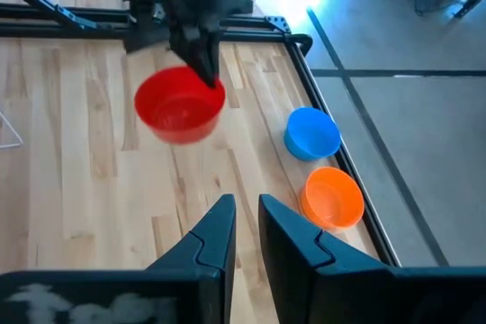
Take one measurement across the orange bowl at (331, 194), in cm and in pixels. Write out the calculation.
Actual span ≈ 11.4 cm
Edges: (304, 188), (363, 211)
Apparent span = √((363 − 304)² + (211 − 188)²) = 63 px
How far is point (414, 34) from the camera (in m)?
2.76
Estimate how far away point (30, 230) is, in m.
0.43
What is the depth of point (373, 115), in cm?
208.9
